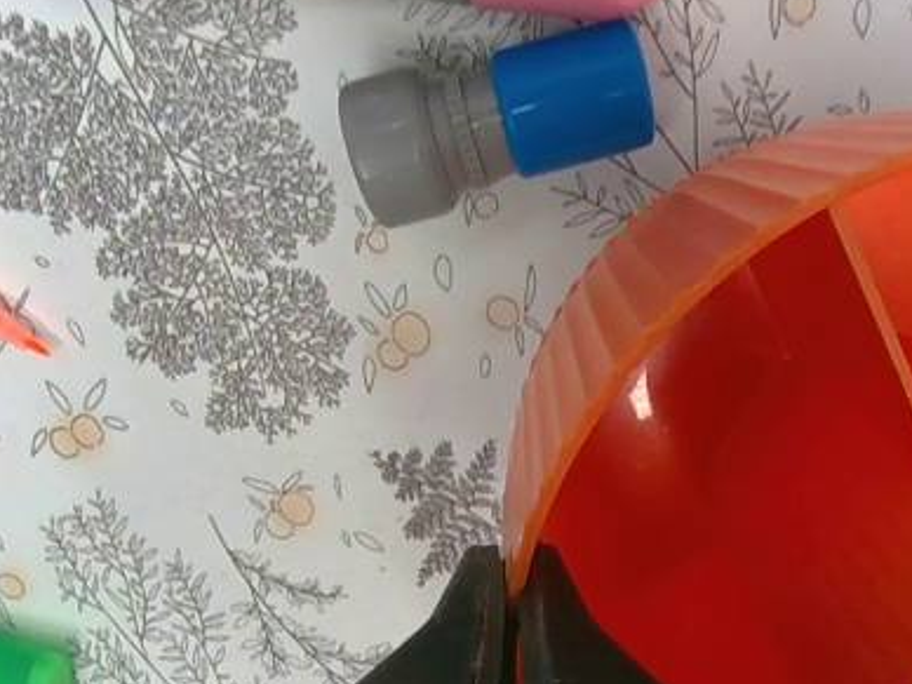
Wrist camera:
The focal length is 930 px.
**Question:** A person stands in front of the camera, facing it. Which of their hands, right or left, is farther from the round orange cup? Answer in JSON.
**Answer:** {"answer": "right"}

**Question:** From the camera's view, to catch the round orange cup before it topples sideways into the blue cap at pixel (574, 92), put the support on its left or right side? Answer in JSON.
**Answer:** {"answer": "left"}

